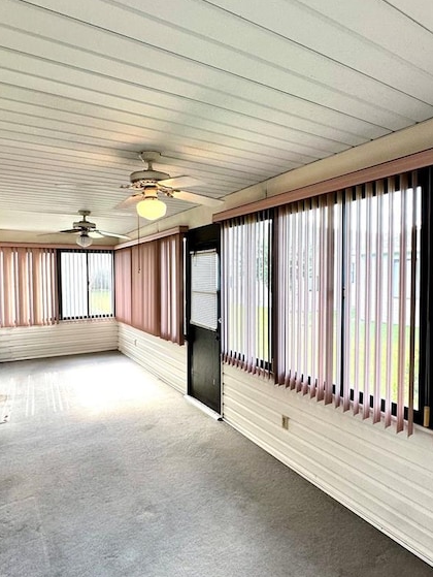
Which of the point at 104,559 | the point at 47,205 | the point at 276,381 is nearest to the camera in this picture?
the point at 104,559

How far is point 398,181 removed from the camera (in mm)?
2207

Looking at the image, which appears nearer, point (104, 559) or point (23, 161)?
point (104, 559)

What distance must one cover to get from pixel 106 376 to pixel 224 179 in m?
4.10

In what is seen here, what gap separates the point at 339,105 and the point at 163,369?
188 inches

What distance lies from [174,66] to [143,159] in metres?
1.14

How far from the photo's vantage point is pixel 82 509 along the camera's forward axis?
8.73ft

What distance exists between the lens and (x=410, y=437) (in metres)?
2.24

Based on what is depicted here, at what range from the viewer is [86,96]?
1.82m

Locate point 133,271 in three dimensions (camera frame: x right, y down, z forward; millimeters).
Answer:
(-1514, -303, 6956)

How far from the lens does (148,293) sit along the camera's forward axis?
6148 mm

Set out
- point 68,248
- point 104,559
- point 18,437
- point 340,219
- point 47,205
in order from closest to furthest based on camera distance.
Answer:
point 104,559 < point 340,219 < point 18,437 < point 47,205 < point 68,248

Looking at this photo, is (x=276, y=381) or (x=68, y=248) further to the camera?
(x=68, y=248)

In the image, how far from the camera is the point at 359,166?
8.48 feet

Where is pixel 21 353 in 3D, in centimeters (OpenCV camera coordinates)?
(-374, 124, 735)

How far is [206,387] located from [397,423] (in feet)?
8.88

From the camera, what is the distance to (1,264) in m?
7.06

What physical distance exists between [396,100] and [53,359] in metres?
7.25

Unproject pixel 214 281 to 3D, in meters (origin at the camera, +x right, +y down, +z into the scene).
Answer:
(-0.01, -0.08, 4.31)

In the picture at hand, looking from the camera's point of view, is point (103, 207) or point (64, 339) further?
point (64, 339)

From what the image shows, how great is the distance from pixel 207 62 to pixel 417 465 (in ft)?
7.94

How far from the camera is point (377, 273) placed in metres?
2.32

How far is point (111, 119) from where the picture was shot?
2.09 metres
